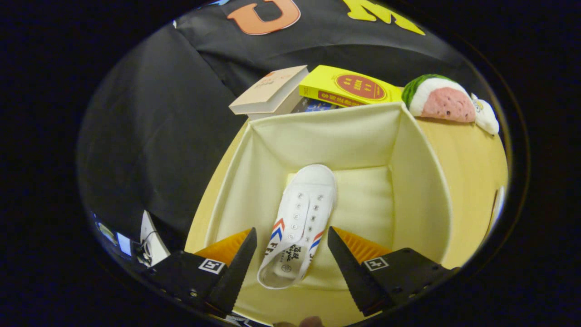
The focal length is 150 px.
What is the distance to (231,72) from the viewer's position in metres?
0.58

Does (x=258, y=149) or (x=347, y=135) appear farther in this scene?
(x=258, y=149)

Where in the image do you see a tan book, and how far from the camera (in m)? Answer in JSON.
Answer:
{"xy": [270, 91], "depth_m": 0.328}

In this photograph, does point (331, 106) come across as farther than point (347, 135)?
Yes

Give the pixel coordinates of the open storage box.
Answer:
(420, 181)

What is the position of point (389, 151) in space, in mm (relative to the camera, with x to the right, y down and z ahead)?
(140, -25, 183)

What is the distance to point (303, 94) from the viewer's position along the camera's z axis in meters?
0.33

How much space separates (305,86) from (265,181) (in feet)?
0.89

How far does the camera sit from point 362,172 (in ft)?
0.78

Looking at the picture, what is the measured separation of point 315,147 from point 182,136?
0.72m

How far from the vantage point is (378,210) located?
19.9 cm

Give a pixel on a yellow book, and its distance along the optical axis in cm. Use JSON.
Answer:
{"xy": [347, 87], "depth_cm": 28.9}

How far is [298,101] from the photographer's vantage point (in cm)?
34.0

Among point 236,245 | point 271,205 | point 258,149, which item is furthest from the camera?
point 271,205

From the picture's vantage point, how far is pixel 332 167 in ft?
0.81

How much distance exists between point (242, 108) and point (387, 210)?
428mm

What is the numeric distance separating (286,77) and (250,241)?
1.521 ft

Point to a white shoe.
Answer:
[299, 222]

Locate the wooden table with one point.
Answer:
(476, 163)

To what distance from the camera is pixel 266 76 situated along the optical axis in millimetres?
450

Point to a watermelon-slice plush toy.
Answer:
(438, 100)

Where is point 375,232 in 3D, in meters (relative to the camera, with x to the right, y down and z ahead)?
(0.126, 0.119, 0.182)

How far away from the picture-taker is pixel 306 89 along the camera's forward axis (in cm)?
30.9
